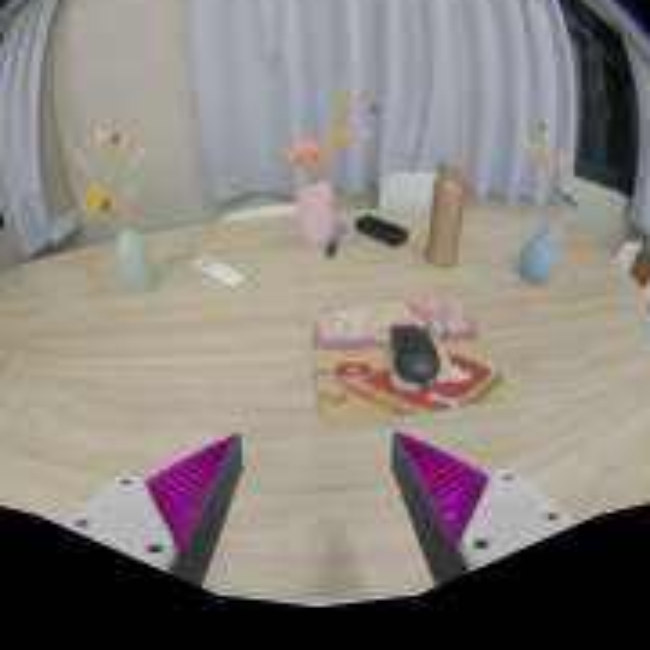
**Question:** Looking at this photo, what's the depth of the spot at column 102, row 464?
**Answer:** around 29.2 cm

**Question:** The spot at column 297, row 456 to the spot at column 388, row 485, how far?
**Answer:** around 10.2 cm

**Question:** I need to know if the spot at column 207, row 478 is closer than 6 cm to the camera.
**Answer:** no

